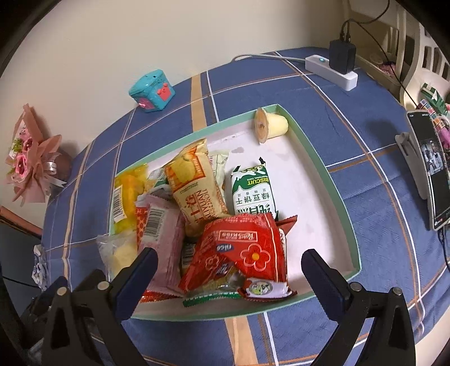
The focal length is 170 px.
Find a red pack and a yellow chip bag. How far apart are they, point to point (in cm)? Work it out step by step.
Red pack: at (246, 239), depth ≈ 12.1 cm
Yellow chip bag: at (189, 174), depth ≈ 16.1 cm
Offset across the image ≈ 7.1 cm
Depth offset = 16.1 - 12.1 = 4.0 cm
Straight-line distance = √(offset across the image² + depth offset²) = √(7.1² + 4.0²) = 8.1 cm
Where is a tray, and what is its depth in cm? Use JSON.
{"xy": [303, 188], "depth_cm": 18.5}
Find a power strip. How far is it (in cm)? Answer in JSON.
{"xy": [316, 64], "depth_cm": 23.9}
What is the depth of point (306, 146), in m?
0.18
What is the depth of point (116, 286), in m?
0.06
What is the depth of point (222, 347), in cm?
14.1
